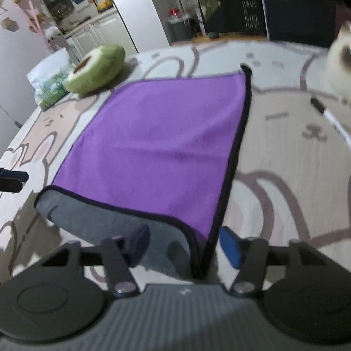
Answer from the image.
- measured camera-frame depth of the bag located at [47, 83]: 525 mm
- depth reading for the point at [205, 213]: 198 mm
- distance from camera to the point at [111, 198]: 247 mm
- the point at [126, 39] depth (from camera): 1938 mm
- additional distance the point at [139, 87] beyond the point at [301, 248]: 309 mm
